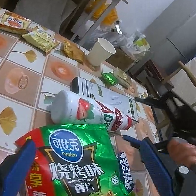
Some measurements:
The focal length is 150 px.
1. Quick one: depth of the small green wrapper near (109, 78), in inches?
The small green wrapper near (109, 78) sits about 18.9 in away.
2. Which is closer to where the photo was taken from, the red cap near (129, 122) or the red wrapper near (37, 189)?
Looks like the red wrapper.
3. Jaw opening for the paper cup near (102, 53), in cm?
Approximately 6.3 cm.
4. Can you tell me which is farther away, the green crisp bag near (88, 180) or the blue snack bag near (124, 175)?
The blue snack bag is the farther one.
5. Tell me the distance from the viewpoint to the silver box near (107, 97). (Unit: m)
0.387 m or so.
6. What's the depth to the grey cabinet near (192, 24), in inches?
I'd estimate 53.5 in.
